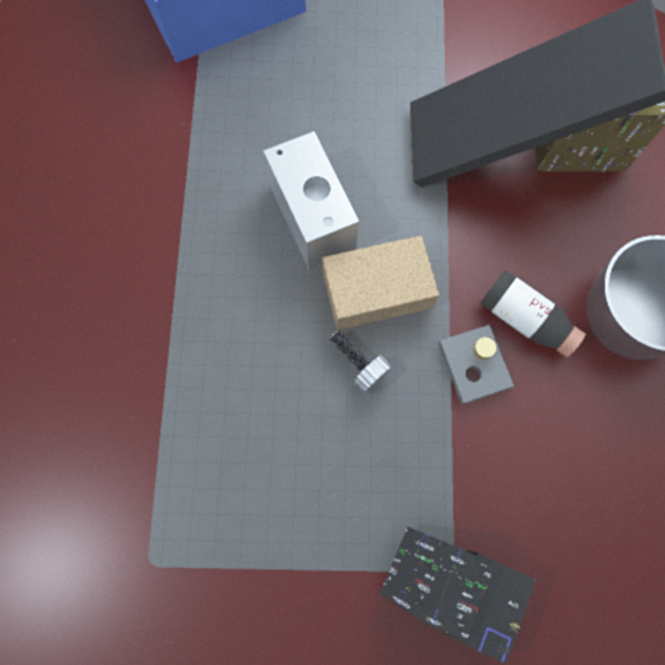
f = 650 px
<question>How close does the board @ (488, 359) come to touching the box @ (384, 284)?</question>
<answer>3.8 centimetres.</answer>
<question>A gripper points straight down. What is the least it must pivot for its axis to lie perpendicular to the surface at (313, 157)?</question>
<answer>0 degrees.</answer>
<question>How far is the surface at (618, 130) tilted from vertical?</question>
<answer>0 degrees.</answer>
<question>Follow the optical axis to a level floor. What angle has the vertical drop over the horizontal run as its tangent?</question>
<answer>74 degrees.</answer>
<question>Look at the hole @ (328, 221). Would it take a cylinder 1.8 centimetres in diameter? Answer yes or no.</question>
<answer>No.</answer>
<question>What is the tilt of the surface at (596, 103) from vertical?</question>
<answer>51 degrees.</answer>
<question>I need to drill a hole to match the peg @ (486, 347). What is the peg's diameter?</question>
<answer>2.0 centimetres.</answer>
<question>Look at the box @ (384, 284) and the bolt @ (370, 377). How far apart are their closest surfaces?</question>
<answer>0.5 centimetres.</answer>
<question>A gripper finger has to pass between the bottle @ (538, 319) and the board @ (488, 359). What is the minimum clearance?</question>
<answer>1.3 centimetres.</answer>
